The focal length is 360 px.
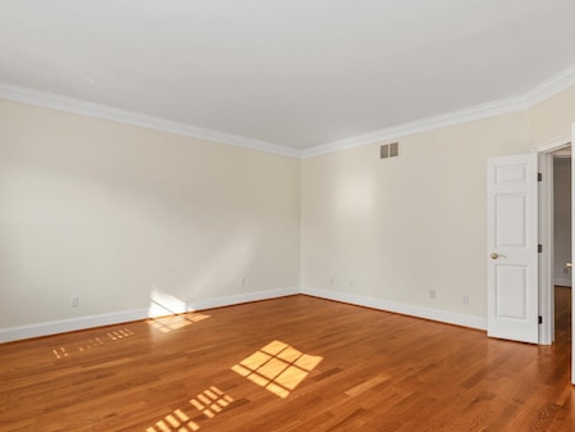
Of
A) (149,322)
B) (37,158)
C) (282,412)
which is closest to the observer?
(282,412)

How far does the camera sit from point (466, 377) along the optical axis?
3.27 m

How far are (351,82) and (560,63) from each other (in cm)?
197

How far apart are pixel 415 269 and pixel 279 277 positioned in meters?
2.49

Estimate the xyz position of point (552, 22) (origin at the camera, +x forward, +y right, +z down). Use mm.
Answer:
(2966, 2061, -1512)

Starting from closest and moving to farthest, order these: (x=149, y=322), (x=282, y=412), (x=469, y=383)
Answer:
1. (x=282, y=412)
2. (x=469, y=383)
3. (x=149, y=322)

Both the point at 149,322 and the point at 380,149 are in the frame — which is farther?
the point at 380,149

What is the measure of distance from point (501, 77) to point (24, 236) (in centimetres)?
558

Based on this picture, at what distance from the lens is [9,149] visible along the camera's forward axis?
12.8 feet

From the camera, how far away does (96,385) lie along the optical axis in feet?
9.52

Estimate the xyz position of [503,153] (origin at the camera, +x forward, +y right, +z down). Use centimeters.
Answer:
(472, 270, -79)

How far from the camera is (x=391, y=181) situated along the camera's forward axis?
5788 millimetres

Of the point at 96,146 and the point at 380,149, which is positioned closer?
the point at 96,146

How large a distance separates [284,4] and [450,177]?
3.57 meters

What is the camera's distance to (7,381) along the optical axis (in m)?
2.90

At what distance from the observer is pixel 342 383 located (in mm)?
3045

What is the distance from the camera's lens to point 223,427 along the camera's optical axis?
2330mm

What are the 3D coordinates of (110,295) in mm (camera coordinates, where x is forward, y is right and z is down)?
(4636, -2369, 1062)

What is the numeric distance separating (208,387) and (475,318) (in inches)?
143

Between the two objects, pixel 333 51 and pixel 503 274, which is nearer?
pixel 333 51

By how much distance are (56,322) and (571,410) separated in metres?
5.06

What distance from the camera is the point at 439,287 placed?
17.0ft

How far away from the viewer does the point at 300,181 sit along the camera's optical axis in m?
7.24
